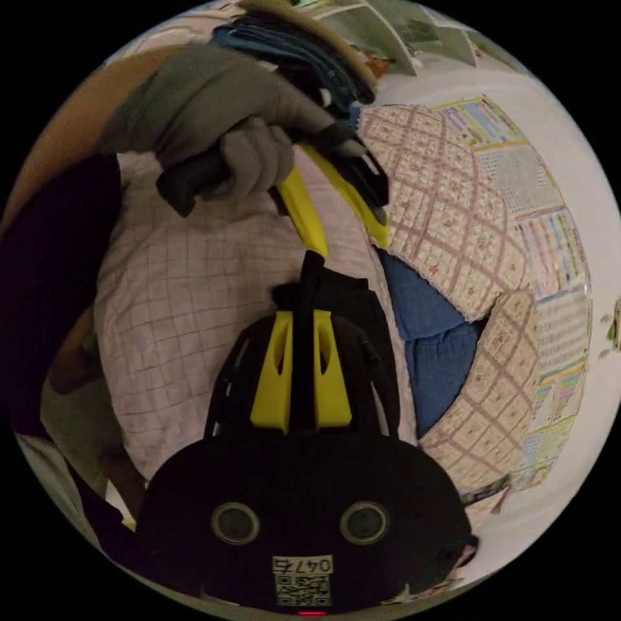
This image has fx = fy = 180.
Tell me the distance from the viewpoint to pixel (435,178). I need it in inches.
23.2 in
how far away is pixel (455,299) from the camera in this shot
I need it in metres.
0.687 m
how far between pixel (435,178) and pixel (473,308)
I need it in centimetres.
64.6 cm
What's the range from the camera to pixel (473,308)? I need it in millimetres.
681 mm
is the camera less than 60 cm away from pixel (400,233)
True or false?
false
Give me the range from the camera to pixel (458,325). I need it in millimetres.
761 mm
